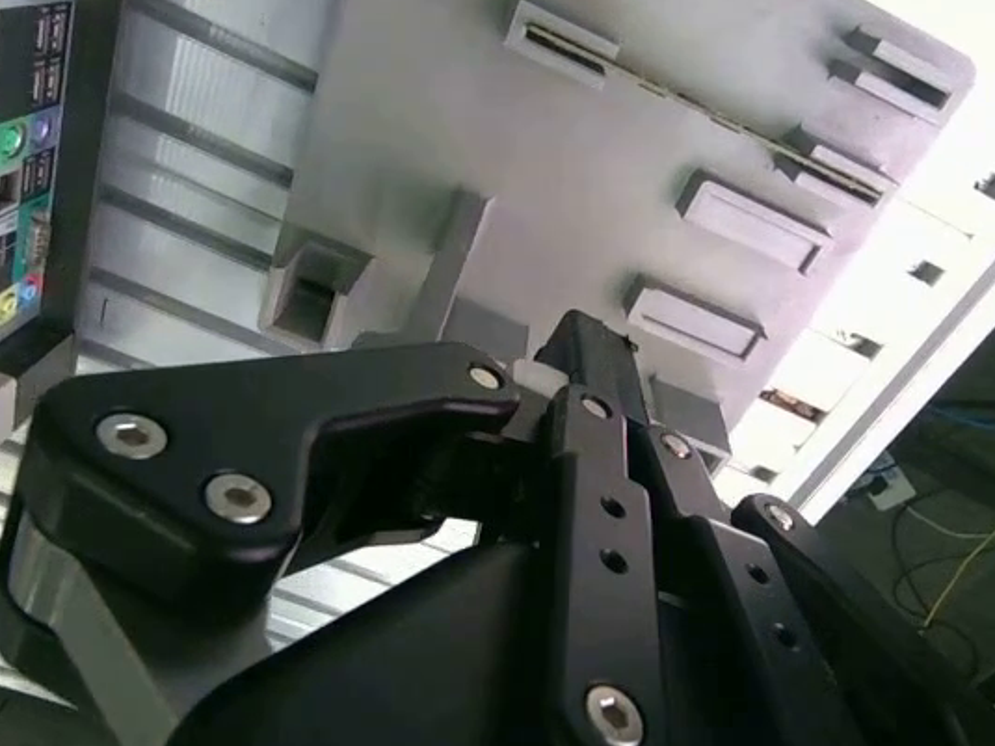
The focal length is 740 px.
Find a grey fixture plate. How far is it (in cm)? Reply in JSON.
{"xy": [430, 110], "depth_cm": 27.3}
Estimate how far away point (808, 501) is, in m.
0.371
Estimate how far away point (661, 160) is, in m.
0.278
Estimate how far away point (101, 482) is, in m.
0.068
